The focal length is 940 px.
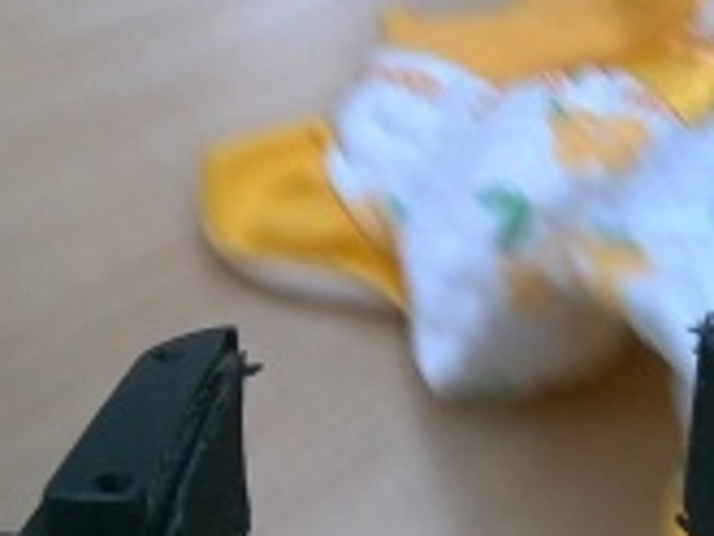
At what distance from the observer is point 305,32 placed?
292 millimetres

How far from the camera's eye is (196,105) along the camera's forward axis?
0.27 m

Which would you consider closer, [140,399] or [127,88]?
[140,399]

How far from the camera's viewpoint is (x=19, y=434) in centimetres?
20.6

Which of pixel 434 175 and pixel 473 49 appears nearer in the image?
pixel 434 175

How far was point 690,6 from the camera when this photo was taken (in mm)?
262

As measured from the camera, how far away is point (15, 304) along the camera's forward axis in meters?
0.23

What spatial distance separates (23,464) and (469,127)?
131 mm

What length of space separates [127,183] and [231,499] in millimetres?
173

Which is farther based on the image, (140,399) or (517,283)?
(517,283)

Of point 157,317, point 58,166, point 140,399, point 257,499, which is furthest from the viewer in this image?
point 58,166

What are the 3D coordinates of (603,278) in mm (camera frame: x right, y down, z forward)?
(48, 2, 182)

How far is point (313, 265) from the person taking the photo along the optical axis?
23.2cm

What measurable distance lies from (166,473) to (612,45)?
0.724 feet

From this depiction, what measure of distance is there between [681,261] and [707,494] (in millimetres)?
92

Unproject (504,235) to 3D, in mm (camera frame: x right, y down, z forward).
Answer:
(32, -7, 208)

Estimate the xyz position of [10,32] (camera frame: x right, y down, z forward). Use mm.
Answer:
(-104, -70, 290)

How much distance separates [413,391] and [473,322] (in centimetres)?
2.3

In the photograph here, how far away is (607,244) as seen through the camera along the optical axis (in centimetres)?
18.5

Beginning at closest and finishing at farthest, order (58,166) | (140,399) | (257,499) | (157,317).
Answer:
(140,399)
(257,499)
(157,317)
(58,166)

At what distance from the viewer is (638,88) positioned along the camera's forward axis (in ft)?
0.79

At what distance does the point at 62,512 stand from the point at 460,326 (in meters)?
0.14

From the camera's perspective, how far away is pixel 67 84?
27.7cm
